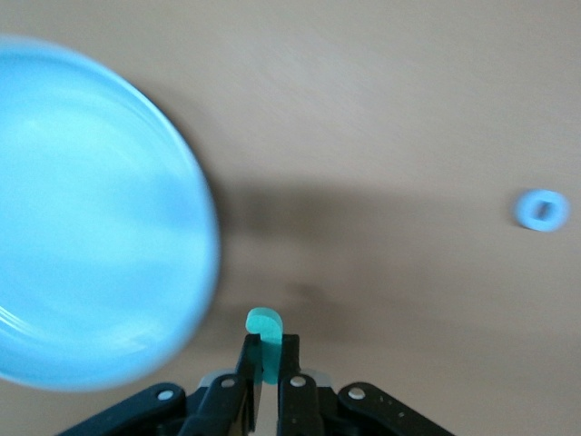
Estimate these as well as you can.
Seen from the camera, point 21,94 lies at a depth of 19.9 centimeters.
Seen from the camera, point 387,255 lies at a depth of 22.0 centimeters.
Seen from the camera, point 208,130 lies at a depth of 20.7 centimeters.
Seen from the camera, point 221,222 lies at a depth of 21.8 centimeters.
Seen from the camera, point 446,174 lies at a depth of 20.9 centimeters.
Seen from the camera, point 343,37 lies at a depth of 19.5 centimeters.
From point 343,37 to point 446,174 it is 9.9 centimeters.
